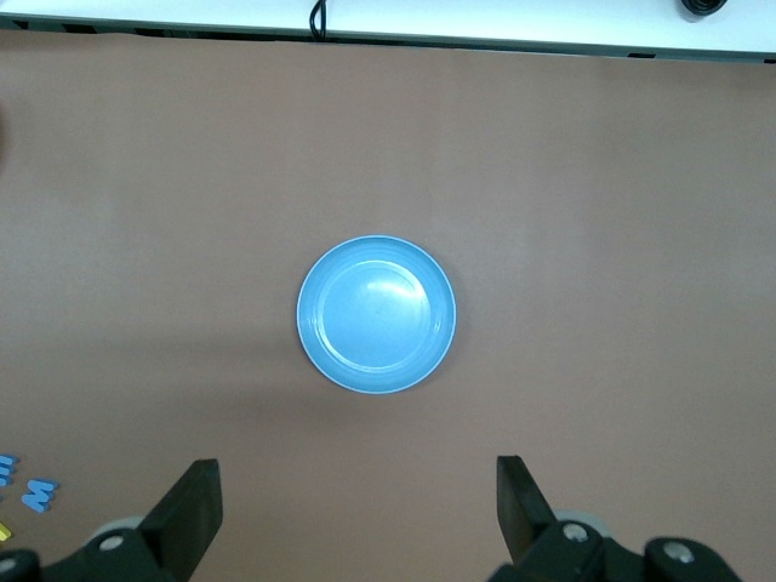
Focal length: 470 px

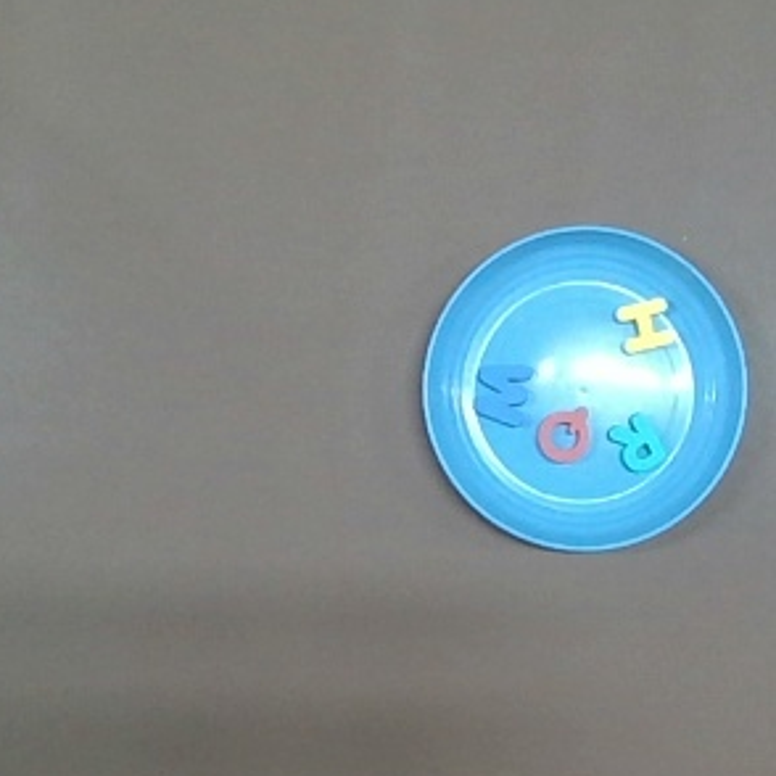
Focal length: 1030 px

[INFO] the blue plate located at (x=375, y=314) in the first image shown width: 20 cm
